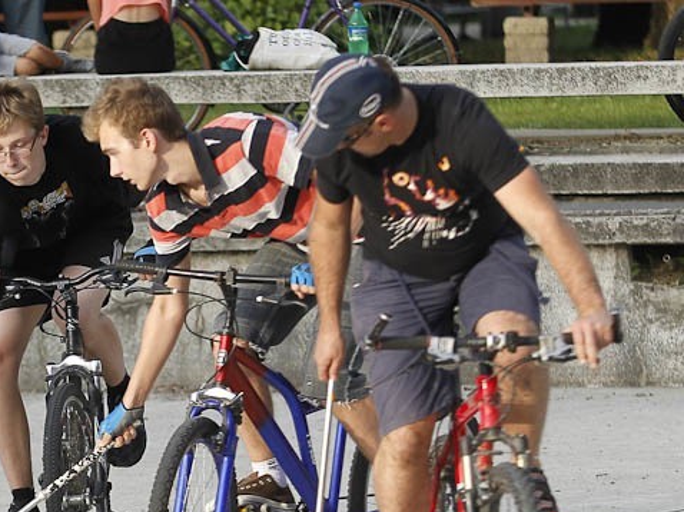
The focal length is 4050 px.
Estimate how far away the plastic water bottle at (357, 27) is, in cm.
2139.1
